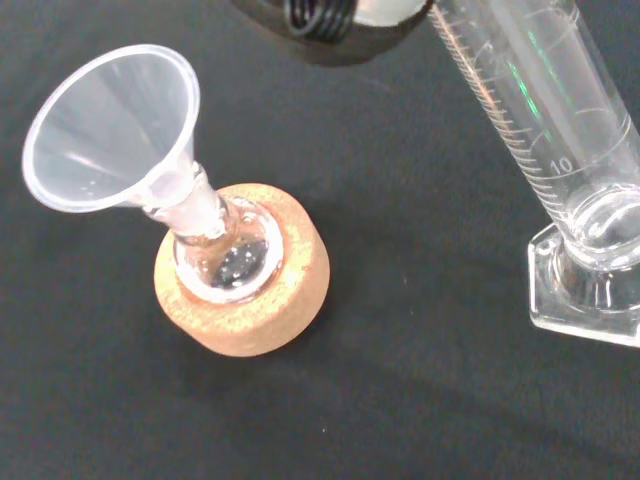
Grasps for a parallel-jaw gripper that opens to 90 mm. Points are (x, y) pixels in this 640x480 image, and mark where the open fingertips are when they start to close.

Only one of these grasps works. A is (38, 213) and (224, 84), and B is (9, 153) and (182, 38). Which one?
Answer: A

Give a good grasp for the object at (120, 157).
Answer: [[48, 246], [242, 98]]

